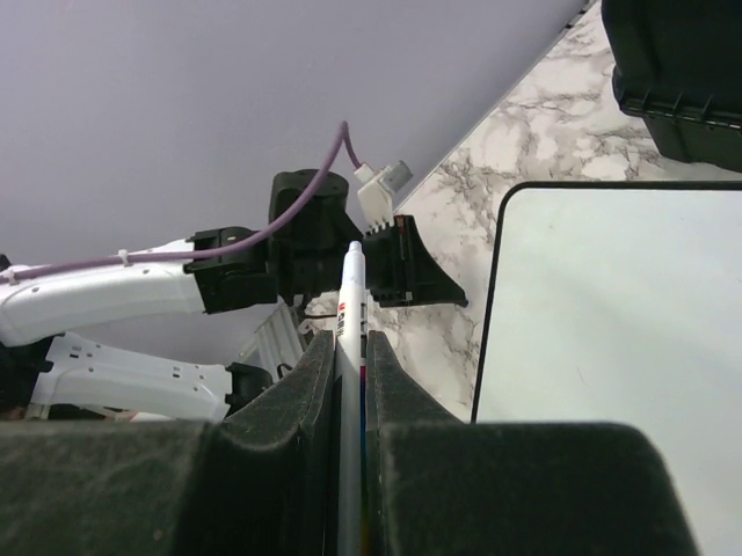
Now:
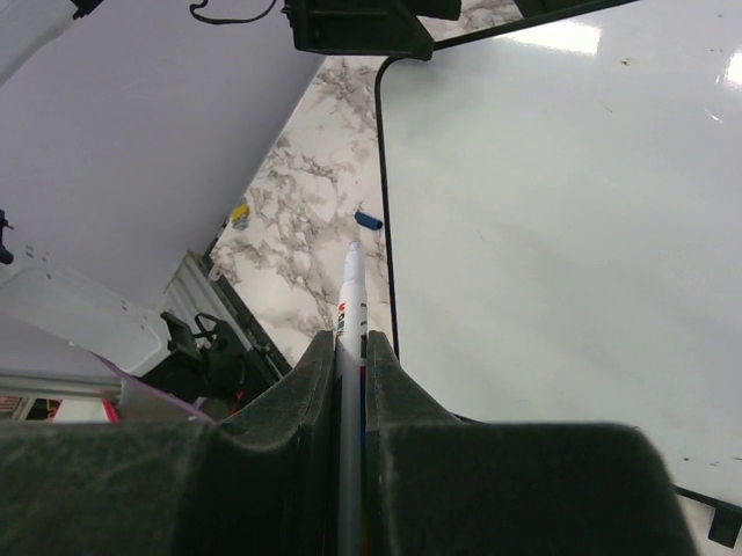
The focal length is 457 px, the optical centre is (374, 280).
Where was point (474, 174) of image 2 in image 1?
[586, 313]
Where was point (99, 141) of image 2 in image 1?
[237, 192]
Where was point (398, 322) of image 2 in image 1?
hidden
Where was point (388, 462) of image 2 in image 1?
on the gripper
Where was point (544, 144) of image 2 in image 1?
[667, 304]
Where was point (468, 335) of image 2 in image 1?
hidden
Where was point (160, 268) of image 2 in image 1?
[258, 309]
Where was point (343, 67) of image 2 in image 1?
[467, 164]
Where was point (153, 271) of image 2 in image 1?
[251, 311]
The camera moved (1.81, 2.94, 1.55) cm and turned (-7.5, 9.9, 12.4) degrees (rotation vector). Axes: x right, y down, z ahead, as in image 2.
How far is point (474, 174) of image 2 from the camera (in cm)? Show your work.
Same point in image 1: (586, 313)
Lens distortion: small
With the camera's turn undone = (586, 313) rotated by (7.5, -9.9, -12.4) degrees = (493, 218)
Parallax in y = 218 - 174 = 44 px
Pixels from centre = 218 - 280 = -62 px
Depth = (focal length * move down - pixels from centre * move ahead) / parallax = (457 * 2.94 - (-62) * 1.55) / 44 = (1343.58 - (-96.1)) / 44 = 1439.68 / 44 = 32.7 cm
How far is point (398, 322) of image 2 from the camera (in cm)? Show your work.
Same point in image 1: hidden, so can't triangulate
Estimated depth: about 40.8 cm
